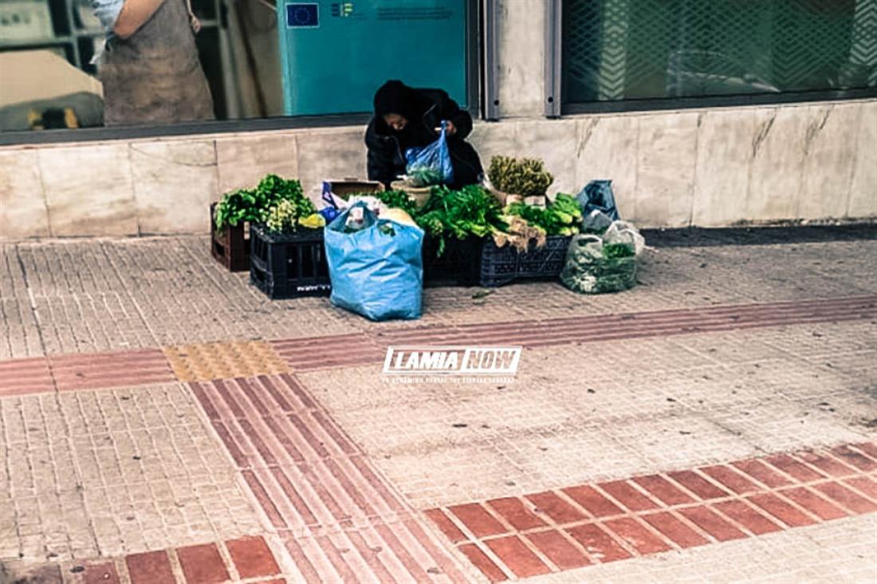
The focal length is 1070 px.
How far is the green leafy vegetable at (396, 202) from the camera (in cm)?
801.6
